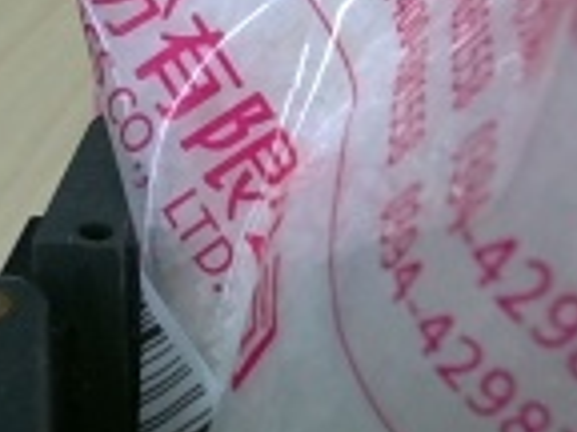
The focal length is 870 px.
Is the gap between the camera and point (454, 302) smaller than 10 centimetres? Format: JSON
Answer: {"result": true}
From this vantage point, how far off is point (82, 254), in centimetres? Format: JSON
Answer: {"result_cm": 8.4}
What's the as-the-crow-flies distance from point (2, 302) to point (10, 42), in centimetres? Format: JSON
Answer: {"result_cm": 26.7}
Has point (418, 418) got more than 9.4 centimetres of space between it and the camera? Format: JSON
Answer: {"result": false}
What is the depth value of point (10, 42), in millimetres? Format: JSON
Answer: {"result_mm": 322}
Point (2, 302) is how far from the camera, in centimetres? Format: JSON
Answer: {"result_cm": 7.8}
